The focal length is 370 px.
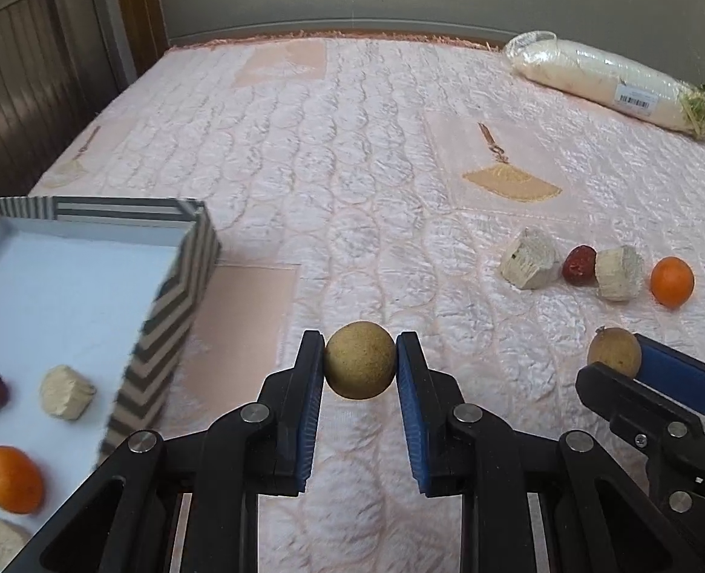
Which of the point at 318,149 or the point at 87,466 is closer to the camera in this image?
the point at 87,466

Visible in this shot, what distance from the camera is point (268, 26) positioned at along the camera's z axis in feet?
1.78

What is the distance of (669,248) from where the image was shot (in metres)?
0.20

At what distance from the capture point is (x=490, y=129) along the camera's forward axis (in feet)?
0.93

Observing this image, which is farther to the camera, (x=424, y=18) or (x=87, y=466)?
(x=424, y=18)

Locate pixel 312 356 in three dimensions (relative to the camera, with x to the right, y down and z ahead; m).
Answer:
(-0.011, 0.020, 0.105)

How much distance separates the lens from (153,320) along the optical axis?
0.439ft

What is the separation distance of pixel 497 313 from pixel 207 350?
141 mm

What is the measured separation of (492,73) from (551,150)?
16.6 cm

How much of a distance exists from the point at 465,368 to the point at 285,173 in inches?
6.66

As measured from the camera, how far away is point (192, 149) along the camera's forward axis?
0.876 feet

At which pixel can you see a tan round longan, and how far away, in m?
(360,360), 0.108 m

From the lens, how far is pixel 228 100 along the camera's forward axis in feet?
1.04

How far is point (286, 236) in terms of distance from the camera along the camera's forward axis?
20.8 cm

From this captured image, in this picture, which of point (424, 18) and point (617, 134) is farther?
point (424, 18)

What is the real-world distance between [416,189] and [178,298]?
158mm

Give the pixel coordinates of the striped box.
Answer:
(181, 272)

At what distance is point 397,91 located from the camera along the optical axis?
0.32 m

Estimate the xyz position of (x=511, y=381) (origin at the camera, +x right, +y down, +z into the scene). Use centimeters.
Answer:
(7.1, 4.4, 15.5)
